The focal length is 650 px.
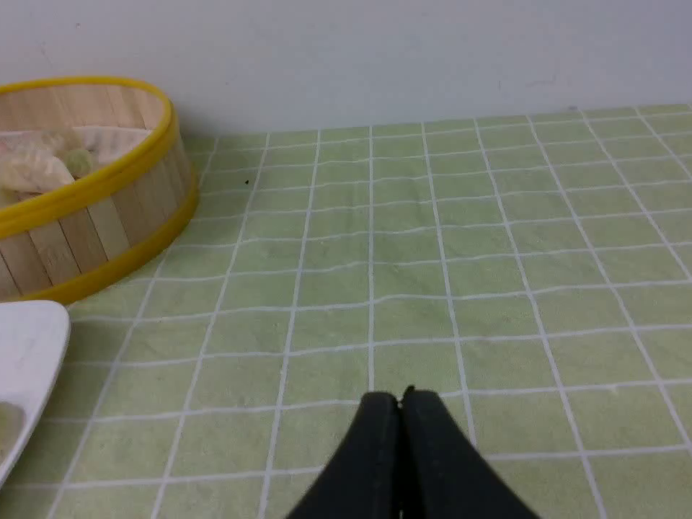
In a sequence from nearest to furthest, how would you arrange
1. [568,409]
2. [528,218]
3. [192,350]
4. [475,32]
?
[568,409] < [192,350] < [528,218] < [475,32]

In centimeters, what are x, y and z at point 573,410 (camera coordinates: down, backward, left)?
(7.2, -30.5, -10.8)

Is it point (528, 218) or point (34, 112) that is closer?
point (528, 218)

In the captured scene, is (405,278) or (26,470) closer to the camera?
(26,470)

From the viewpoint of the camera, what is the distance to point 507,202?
470mm

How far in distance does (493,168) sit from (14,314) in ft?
1.144

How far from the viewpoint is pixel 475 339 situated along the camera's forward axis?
0.353 m

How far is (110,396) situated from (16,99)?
0.356 meters

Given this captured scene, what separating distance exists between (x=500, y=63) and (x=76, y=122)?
37.8 cm

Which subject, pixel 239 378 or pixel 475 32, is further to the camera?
pixel 475 32

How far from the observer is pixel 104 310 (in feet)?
1.355

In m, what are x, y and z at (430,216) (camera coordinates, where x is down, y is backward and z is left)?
(-0.031, -0.466, -0.061)

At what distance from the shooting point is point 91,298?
42.8cm

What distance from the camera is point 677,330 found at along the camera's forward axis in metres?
0.342

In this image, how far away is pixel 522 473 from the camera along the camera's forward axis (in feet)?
0.918

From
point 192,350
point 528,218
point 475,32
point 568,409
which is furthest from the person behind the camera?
point 475,32

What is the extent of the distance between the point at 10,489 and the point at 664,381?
0.313 m

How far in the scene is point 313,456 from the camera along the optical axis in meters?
0.301

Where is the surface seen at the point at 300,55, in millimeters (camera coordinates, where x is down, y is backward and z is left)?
(-178, -578, 40)

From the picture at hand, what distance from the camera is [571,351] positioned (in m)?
0.338

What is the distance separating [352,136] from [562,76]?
193 millimetres

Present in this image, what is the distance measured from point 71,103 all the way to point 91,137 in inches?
1.77

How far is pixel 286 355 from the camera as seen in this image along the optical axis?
1.187 feet
